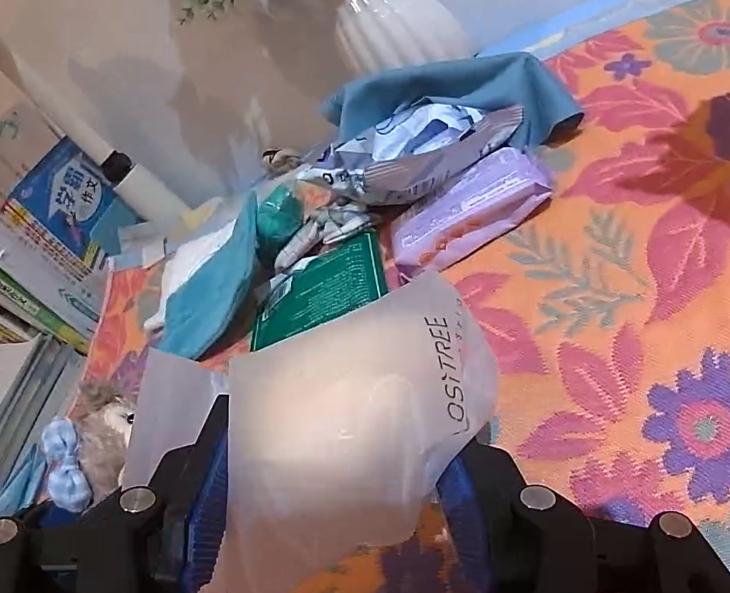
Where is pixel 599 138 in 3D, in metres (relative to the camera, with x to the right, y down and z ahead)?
(0.119, -0.078, 0.210)

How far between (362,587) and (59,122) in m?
0.540

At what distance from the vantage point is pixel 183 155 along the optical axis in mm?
538

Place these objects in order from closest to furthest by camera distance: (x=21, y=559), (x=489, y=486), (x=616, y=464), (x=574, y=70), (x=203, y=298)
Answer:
(x=21, y=559) < (x=489, y=486) < (x=616, y=464) < (x=574, y=70) < (x=203, y=298)

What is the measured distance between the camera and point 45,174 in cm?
46.1

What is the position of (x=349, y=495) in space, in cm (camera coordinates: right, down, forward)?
(-0.3, 4.0, 9.0)

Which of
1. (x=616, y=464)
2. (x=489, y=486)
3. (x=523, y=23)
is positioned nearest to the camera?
(x=489, y=486)

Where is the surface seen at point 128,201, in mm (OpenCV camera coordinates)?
(-274, -110, 500)

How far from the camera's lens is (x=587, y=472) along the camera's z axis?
0.125m

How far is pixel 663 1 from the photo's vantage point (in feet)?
0.805

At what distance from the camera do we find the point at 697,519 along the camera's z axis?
3.69 inches

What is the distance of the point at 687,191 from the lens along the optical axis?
158 mm

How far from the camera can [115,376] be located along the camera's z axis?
39.9 centimetres

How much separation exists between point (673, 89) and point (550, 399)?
177mm

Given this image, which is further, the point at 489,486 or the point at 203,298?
the point at 203,298

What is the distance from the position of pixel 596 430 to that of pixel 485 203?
0.112 m

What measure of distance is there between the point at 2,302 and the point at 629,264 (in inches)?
23.75

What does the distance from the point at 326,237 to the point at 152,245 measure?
313mm

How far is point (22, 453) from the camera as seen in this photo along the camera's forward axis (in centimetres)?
38.7

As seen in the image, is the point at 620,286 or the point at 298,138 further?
the point at 298,138

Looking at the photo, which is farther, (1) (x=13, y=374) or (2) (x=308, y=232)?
(1) (x=13, y=374)

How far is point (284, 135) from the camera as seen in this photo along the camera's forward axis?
0.500m

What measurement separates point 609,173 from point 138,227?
493mm
